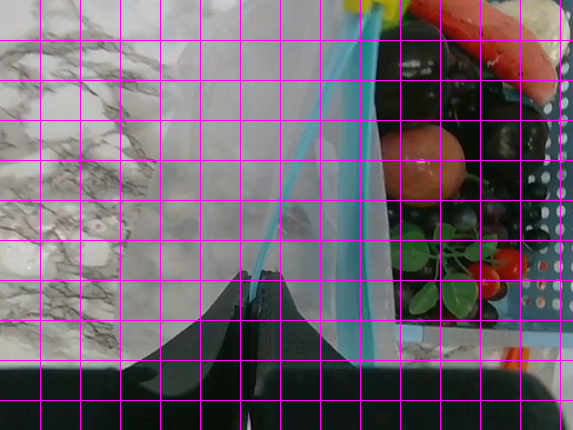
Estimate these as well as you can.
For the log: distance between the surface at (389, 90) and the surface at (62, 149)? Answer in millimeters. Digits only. 227
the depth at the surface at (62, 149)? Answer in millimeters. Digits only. 343
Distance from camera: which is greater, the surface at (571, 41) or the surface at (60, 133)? surface at (571, 41)
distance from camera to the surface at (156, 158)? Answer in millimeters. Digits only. 361
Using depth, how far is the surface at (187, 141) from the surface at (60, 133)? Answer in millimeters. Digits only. 88
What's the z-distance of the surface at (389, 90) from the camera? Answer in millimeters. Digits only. 305
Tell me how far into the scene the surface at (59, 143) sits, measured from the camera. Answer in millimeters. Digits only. 343
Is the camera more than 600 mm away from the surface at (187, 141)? No
